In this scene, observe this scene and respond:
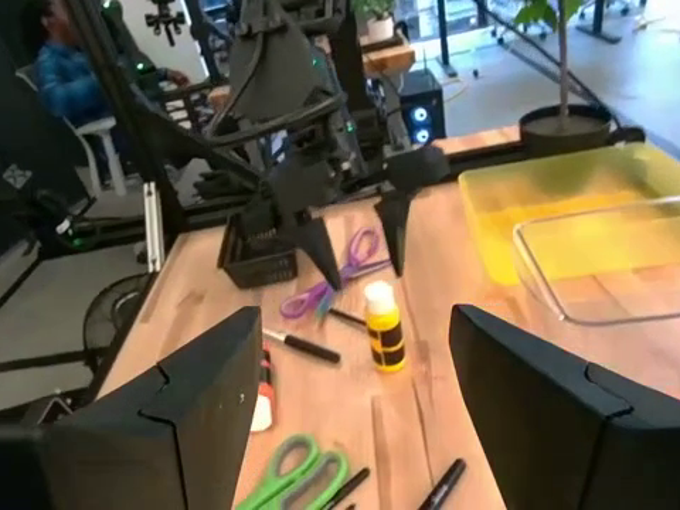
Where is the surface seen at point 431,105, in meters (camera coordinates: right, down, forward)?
(0.445, -0.731, 2.266)

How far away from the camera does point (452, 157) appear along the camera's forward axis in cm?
79.7

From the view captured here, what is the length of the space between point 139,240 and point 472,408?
82.5 centimetres

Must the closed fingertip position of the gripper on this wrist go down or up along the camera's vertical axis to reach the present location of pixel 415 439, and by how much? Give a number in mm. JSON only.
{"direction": "down", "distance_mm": 144}

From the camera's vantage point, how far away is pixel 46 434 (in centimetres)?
3.5

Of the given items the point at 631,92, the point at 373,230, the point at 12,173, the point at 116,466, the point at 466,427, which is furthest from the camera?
the point at 631,92

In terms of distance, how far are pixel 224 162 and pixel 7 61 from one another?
3081 millimetres

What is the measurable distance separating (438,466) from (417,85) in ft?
7.402

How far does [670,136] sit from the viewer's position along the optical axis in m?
2.476

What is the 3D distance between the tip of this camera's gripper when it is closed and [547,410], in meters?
0.044

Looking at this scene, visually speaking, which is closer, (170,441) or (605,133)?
(170,441)

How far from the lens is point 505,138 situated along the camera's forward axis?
869 millimetres

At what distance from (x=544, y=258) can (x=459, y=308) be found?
1.468 feet

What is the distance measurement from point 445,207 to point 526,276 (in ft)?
0.964

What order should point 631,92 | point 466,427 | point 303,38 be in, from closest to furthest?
point 303,38, point 466,427, point 631,92

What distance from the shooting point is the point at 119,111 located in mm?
689

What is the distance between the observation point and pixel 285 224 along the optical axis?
1.336ft

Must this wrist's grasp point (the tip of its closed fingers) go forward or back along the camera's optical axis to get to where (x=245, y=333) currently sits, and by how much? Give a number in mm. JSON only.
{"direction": "back", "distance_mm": 21}

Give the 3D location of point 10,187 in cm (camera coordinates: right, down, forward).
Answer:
(-54.9, -11.2, 74.5)

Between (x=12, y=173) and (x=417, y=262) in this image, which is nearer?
(x=417, y=262)

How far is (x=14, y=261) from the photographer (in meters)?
2.733

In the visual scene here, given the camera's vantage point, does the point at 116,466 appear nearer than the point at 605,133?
Yes

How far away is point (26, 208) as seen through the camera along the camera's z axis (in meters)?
0.769

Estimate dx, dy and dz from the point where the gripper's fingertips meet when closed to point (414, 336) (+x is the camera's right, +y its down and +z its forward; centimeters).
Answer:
(7.4, 7.1, 39.9)

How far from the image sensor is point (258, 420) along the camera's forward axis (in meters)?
0.434

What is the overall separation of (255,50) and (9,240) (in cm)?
320.1

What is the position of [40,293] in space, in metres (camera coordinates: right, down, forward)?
(-1.573, 0.204, 2.359)
